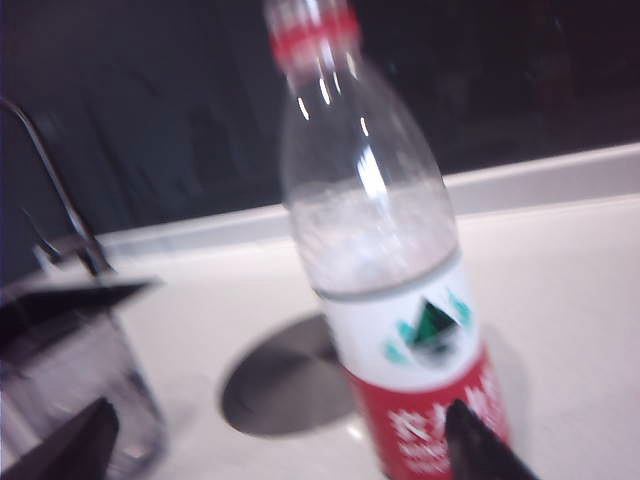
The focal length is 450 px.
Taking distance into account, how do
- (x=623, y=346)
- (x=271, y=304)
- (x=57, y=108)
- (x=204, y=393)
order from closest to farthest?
(x=623, y=346), (x=204, y=393), (x=271, y=304), (x=57, y=108)

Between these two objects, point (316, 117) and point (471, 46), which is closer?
point (316, 117)

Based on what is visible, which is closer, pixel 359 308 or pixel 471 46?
pixel 359 308

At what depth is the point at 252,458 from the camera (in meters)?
0.296

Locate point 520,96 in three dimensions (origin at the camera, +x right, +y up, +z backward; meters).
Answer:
(0.224, 0.163, -0.525)

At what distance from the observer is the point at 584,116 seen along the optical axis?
0.506m

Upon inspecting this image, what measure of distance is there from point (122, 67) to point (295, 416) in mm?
681

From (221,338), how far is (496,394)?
0.339 meters

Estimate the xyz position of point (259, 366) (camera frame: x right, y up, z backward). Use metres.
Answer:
(-0.058, -0.112, -0.399)

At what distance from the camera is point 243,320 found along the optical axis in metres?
0.503

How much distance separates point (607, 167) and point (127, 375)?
0.504m

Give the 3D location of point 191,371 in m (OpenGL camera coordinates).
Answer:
(-0.126, -0.125, -0.429)

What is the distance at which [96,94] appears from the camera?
32.07 inches

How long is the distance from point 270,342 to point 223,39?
0.454 meters

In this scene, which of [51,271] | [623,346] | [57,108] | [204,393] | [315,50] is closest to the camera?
[315,50]

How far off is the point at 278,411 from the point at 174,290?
0.404 m

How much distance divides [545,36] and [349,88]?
437 millimetres

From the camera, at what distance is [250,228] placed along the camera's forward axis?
0.767 meters

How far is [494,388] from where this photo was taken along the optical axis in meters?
0.189

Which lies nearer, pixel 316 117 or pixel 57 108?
pixel 316 117

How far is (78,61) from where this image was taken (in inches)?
31.45

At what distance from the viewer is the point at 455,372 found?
0.173 meters

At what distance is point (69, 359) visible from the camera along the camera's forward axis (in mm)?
278
